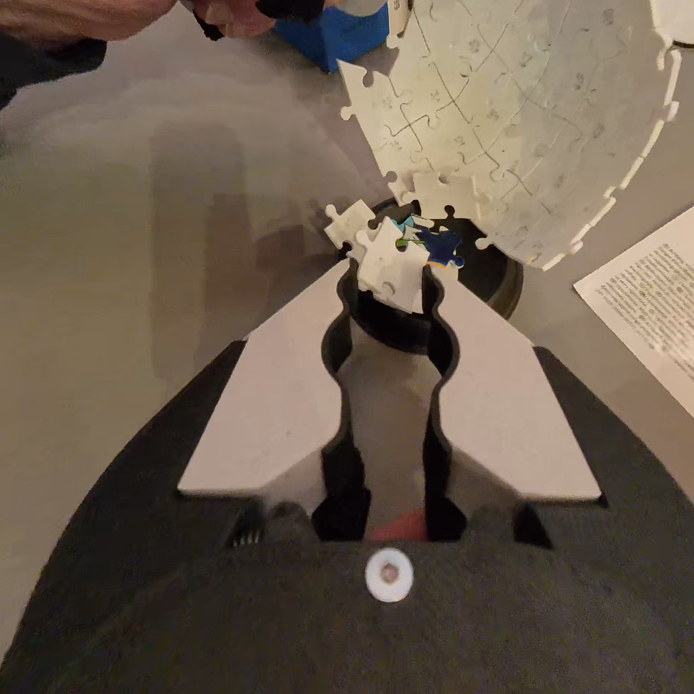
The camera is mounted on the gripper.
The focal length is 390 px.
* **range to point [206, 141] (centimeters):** 23.5
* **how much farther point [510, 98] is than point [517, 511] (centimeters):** 9.0
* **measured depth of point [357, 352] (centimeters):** 18.4
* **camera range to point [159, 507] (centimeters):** 6.7
